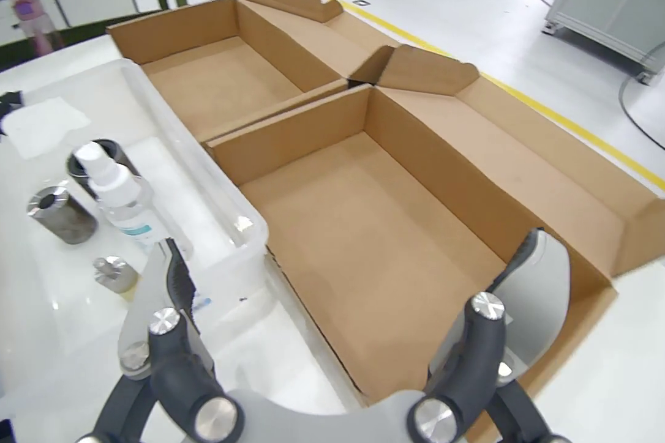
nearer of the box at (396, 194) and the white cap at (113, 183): The white cap
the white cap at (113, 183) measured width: 3 cm
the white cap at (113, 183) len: 5 cm
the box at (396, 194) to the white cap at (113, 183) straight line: 28 cm
